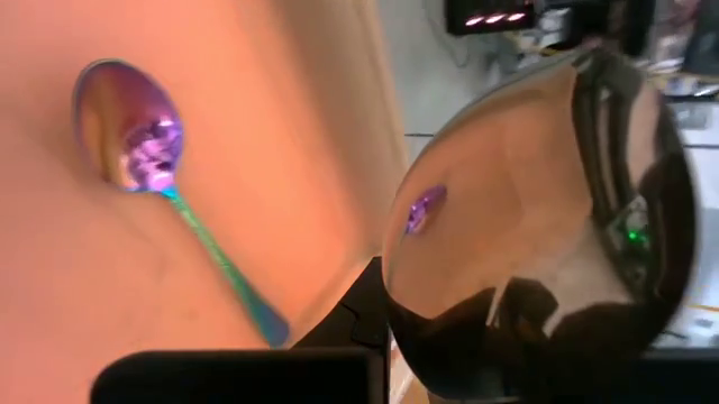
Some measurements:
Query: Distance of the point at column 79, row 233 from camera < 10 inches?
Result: yes
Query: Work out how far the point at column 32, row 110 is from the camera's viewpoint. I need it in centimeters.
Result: I'd say 11.3 centimeters.
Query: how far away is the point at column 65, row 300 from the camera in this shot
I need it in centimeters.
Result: 13.1 centimeters, roughly.
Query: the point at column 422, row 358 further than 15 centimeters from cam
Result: no
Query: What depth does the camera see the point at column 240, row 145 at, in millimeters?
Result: The camera is 176 millimeters from the point at column 240, row 145.
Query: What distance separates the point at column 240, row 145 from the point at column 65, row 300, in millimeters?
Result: Approximately 92 millimeters.
